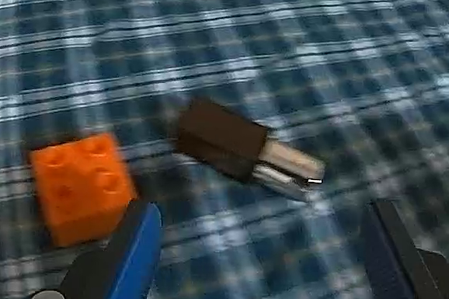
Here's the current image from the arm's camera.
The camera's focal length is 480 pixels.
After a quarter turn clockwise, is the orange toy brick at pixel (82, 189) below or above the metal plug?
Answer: above
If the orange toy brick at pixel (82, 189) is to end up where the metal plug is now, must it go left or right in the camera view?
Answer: right
